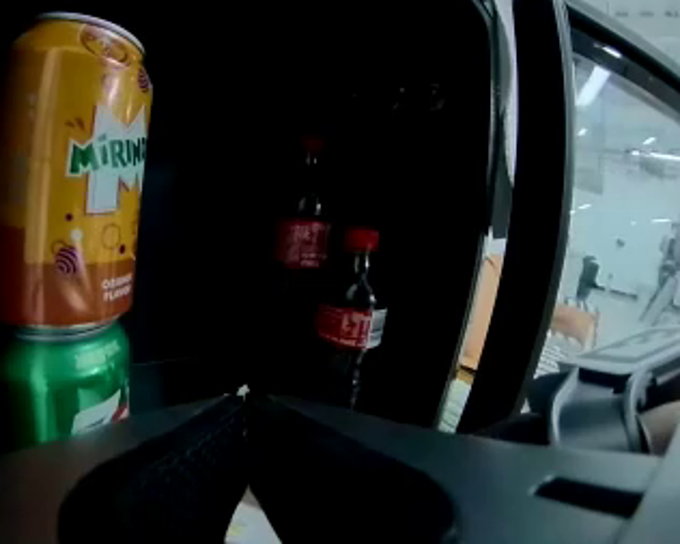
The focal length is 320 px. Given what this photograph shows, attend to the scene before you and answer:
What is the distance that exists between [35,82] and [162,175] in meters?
0.216

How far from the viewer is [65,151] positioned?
6.7 centimetres

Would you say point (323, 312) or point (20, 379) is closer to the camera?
point (20, 379)

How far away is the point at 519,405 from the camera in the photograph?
0.835 feet

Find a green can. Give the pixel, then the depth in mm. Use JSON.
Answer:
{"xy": [63, 383], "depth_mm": 83}

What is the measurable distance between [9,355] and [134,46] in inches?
4.71

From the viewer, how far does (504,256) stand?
0.264 metres

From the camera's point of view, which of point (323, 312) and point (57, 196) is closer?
point (57, 196)

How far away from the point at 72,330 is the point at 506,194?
12.52 inches

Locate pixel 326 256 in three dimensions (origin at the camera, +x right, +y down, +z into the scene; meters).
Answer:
(-0.012, -0.014, 0.301)

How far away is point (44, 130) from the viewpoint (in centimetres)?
6.1

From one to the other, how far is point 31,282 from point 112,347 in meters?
0.044

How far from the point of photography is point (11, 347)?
0.236ft

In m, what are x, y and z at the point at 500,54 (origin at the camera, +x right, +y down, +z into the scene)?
(0.150, -0.178, 0.248)

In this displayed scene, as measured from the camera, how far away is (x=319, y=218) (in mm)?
296

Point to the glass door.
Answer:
(577, 216)

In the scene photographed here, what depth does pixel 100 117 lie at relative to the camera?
73mm

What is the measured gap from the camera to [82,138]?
0.230ft

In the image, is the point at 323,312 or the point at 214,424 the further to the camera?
the point at 323,312
